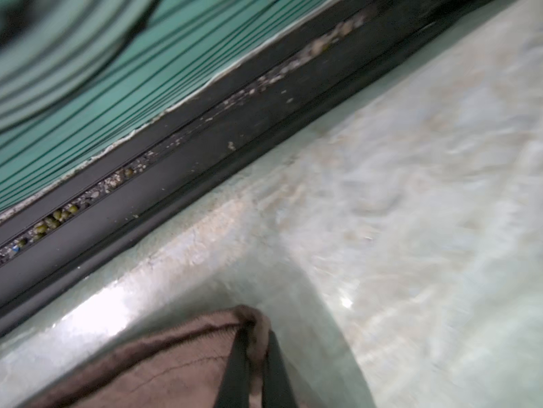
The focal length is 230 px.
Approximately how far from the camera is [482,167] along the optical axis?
0.14 metres

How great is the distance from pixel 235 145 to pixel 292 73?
5.6 centimetres

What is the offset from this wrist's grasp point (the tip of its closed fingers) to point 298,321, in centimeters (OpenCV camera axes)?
(2.4, 1.1, 4.3)

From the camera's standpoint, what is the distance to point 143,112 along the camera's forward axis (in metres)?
0.12

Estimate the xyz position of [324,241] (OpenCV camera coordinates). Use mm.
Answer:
(28, 19, 128)

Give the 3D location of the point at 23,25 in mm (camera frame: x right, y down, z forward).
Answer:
(-43, -29, 37)

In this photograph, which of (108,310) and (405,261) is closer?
(108,310)

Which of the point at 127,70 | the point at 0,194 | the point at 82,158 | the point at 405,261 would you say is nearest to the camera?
the point at 127,70

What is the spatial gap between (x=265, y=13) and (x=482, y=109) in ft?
0.41

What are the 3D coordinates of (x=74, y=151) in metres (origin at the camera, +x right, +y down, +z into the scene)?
(-0.096, -0.024, 0.103)

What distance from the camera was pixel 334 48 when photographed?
0.15 meters

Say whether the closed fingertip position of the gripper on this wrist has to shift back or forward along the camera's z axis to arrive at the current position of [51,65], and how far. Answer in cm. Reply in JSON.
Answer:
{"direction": "back", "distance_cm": 4.4}

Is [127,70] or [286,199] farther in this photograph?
[286,199]

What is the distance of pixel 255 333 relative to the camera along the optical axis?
3.49 inches

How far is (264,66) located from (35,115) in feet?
0.39

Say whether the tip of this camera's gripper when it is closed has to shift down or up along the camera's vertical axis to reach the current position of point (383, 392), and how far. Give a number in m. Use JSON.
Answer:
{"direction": "down", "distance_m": 0.074}

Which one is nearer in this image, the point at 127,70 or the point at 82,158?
the point at 127,70

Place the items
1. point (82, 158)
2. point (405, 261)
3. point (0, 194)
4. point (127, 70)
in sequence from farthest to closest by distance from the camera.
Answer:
point (405, 261)
point (82, 158)
point (0, 194)
point (127, 70)

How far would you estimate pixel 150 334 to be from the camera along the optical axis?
0.366ft

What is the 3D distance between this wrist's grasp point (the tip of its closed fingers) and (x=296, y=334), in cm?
5.4

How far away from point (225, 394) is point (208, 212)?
68 mm

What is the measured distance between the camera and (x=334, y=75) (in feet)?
0.51

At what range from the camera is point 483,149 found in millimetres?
141

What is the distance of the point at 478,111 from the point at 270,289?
0.471 feet

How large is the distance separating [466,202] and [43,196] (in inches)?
9.97

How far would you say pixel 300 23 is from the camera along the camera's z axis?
0.14 metres

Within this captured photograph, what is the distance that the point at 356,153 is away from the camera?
0.12 m
